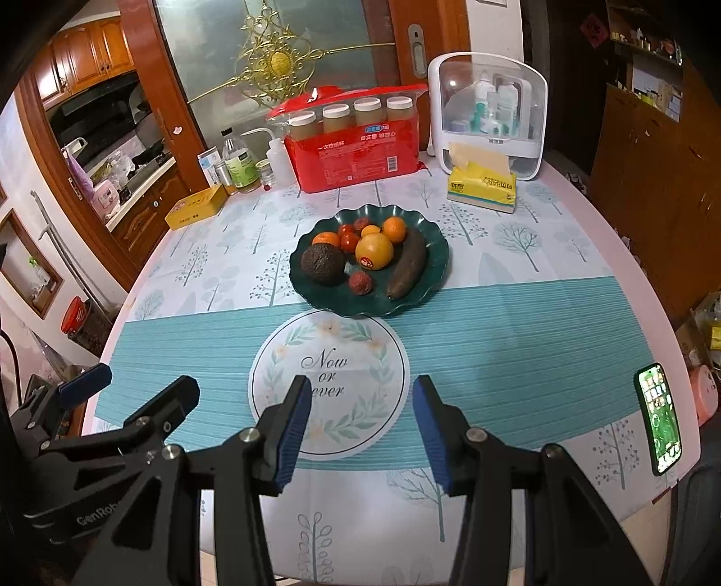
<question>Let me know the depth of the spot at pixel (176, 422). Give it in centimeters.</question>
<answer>Somewhere near 10.3 centimeters.</answer>
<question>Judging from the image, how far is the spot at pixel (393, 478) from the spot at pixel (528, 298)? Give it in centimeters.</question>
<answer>It's about 29.4 centimeters.</answer>
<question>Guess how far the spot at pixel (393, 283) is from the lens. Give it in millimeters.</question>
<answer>Roughly 355 millimeters from the viewpoint.</answer>
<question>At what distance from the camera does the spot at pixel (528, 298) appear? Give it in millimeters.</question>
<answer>I'd estimate 340 millimeters.</answer>
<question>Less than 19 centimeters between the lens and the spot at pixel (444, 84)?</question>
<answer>No.</answer>
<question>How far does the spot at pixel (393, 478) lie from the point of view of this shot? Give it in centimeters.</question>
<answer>It's roughly 24.3 centimeters from the lens.</answer>
